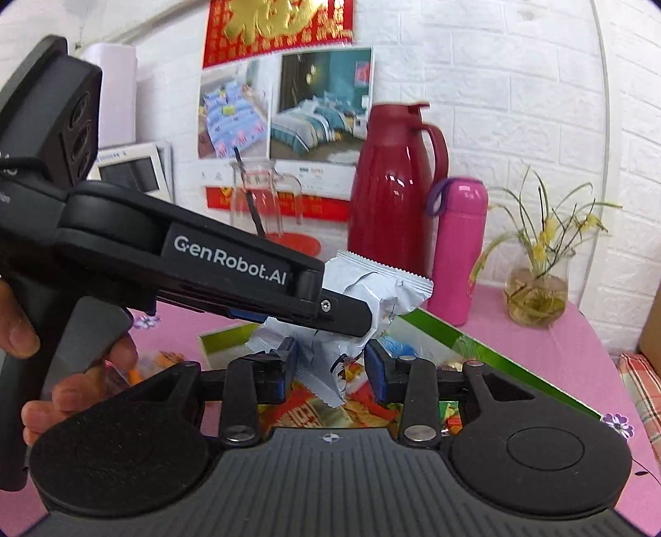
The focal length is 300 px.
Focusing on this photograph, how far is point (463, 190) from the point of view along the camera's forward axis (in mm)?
341

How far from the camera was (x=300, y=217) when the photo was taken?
1.941 ft

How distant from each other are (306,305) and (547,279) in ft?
1.392

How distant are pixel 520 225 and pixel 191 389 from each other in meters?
0.533

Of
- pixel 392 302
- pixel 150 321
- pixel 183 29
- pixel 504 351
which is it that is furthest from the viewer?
pixel 183 29

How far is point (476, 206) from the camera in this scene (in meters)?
0.340

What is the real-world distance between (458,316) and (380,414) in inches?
10.35

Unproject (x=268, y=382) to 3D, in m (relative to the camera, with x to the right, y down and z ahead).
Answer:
(-0.020, 0.036, 0.090)

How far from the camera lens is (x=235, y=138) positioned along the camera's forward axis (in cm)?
57.9

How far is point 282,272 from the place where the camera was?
3.50 inches

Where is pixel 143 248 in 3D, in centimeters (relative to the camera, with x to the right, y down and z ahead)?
(-4.8, -0.5, 6.8)

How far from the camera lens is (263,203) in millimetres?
483

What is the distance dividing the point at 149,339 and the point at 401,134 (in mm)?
444

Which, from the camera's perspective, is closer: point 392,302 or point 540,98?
point 392,302

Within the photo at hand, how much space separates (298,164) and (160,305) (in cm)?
34.8

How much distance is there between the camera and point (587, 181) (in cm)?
38.1

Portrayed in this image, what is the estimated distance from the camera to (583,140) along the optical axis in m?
0.361

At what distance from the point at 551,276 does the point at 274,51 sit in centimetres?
62.9

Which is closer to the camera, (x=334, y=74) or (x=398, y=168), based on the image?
(x=398, y=168)

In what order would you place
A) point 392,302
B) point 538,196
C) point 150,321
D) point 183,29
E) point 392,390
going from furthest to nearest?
point 183,29, point 538,196, point 150,321, point 392,302, point 392,390

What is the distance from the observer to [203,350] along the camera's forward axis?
23.6 centimetres

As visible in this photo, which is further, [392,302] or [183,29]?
[183,29]

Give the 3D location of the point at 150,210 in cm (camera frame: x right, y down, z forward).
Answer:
(-4.6, -1.4, 6.7)
